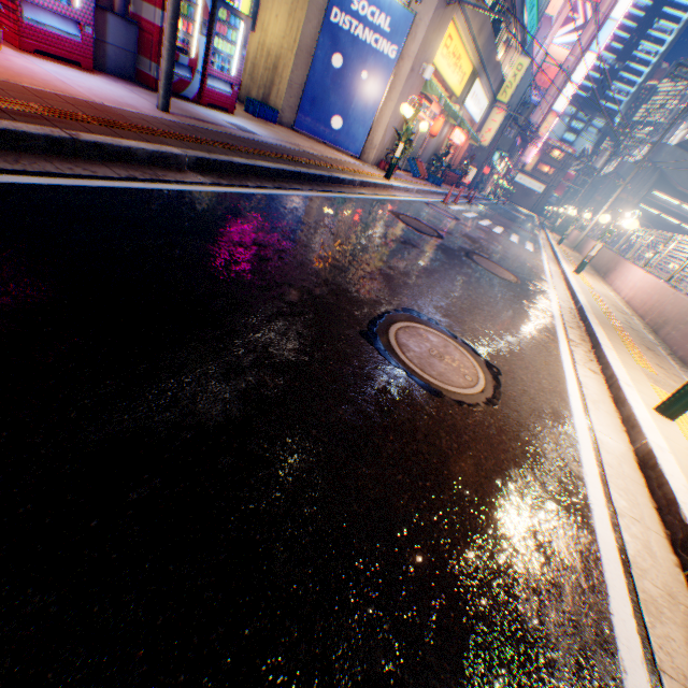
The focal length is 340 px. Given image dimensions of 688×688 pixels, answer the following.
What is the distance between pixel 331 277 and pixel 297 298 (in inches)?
32.1

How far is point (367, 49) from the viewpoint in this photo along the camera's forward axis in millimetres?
11078

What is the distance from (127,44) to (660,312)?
13.4 m

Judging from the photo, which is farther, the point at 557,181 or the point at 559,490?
the point at 557,181

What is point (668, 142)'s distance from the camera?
29219 millimetres

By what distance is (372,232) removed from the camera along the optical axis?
6203mm

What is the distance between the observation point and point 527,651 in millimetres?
1494

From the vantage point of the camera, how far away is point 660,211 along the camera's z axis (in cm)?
4050

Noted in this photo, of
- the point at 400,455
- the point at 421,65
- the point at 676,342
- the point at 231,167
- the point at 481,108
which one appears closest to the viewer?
the point at 400,455

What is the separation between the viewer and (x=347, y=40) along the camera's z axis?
1080 cm

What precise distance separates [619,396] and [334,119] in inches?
480

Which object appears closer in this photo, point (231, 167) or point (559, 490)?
point (559, 490)

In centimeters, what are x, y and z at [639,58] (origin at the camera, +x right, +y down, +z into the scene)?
(6686, -6466, 7794)

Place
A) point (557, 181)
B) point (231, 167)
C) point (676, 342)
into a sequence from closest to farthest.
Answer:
point (231, 167) → point (676, 342) → point (557, 181)

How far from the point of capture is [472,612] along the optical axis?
5.04 feet

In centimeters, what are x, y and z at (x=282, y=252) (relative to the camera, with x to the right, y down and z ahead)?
(-70, -104, 388)

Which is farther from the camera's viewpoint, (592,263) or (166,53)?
(592,263)

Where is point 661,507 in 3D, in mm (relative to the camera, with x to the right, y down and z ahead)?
(2469, 1274, 2674)

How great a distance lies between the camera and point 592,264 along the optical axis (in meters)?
17.2

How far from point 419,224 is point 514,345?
537 cm

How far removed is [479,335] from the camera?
427 cm

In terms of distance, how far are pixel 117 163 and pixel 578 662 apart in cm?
559

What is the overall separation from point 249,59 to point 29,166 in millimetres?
11666
